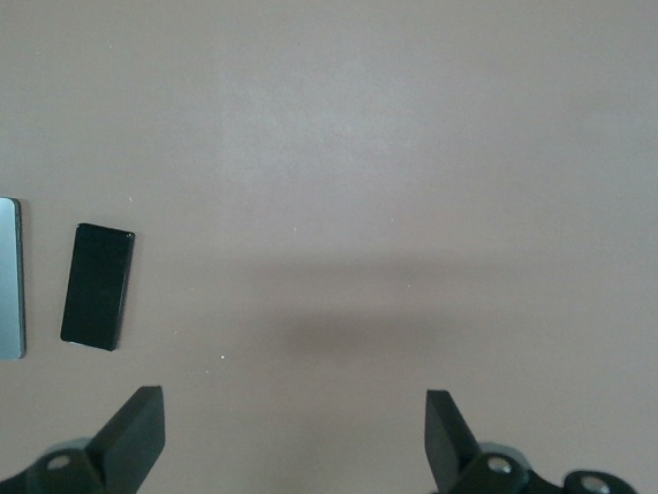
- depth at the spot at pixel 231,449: 23.8 inches.
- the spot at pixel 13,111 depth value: 21.6 inches.
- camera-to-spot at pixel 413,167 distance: 21.6 inches.
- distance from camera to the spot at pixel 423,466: 23.7 inches.
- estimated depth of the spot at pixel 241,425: 23.6 inches.
